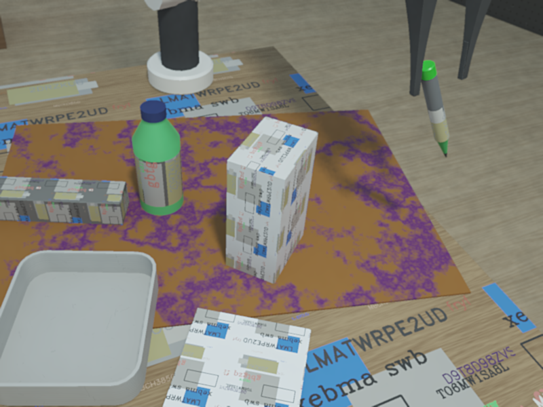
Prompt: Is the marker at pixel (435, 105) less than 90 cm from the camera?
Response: yes

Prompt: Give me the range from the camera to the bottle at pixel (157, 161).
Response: 65.3 cm

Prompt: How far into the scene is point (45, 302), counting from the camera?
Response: 59.6 cm

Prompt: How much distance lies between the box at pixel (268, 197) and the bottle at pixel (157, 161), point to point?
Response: 17.2 cm

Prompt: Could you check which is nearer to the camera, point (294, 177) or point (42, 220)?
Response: point (294, 177)

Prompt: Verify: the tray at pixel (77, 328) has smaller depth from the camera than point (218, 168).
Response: yes

